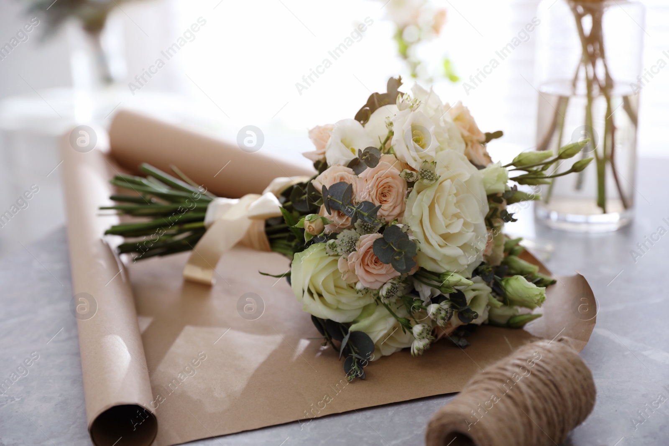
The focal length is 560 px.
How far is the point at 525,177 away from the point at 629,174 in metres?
0.44

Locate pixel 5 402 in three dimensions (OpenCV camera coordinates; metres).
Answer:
(-0.38, 0.21, 0.65)

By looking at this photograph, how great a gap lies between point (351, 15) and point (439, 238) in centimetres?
225

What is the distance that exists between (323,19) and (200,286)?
2.09m

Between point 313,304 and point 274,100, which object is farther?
point 274,100

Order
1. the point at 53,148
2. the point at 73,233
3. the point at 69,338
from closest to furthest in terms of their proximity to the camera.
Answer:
the point at 69,338, the point at 73,233, the point at 53,148

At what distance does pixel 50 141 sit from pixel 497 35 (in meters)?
2.03

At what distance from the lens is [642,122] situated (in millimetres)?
2324

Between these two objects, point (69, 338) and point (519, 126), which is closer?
point (69, 338)

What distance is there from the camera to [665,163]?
141cm

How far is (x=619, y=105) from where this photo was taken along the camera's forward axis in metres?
1.03

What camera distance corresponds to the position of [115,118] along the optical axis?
4.38ft

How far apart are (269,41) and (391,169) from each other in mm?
2262

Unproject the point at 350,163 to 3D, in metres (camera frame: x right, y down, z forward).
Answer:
(0.02, -0.08, 0.70)

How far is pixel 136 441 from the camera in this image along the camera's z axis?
22.4 inches

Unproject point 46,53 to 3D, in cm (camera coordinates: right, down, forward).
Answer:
(-151, -89, 290)

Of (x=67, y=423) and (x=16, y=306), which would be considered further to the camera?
(x=16, y=306)

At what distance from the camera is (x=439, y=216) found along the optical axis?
0.65 m

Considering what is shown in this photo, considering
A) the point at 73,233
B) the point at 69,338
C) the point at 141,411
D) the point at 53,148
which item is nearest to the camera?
the point at 141,411

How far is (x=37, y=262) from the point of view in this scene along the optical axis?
102cm

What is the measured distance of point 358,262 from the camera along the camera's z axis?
2.17ft

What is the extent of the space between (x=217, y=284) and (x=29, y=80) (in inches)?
101

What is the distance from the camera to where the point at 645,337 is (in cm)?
74
